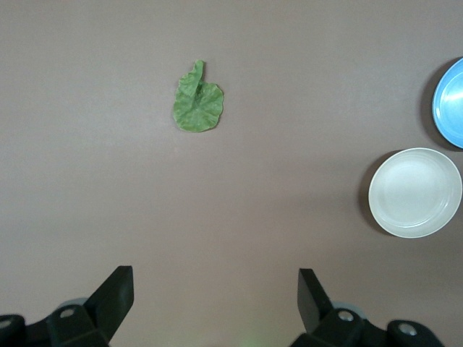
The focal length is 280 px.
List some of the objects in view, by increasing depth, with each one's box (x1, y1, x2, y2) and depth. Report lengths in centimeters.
1. green leaf: [174, 60, 224, 132], 59.7 cm
2. white plate: [369, 148, 462, 238], 61.5 cm

